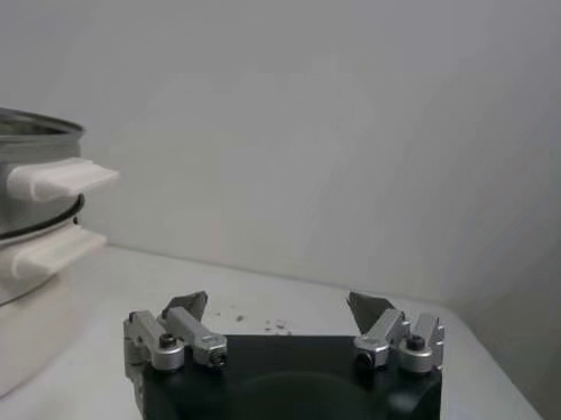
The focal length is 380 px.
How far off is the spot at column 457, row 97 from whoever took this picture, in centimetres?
54.6 cm.
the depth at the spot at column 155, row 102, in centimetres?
58.0 cm.
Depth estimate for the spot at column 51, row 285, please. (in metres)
0.330 m.
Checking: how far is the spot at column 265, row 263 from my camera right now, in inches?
24.8 in.
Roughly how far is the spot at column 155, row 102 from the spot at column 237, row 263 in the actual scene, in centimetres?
29.3 cm.
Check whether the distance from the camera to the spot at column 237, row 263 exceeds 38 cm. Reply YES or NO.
YES.
